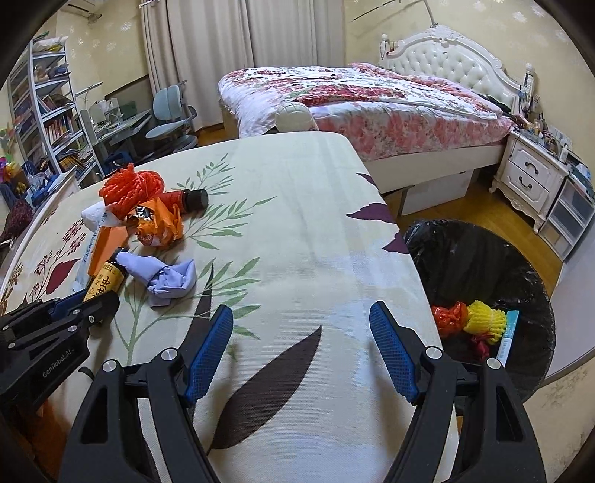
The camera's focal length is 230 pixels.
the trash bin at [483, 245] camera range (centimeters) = 26.5
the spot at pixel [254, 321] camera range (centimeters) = 13.1
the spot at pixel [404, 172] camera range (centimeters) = 82.8
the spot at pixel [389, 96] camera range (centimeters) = 65.3
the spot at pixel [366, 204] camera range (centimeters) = 20.5
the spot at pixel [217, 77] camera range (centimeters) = 195.8
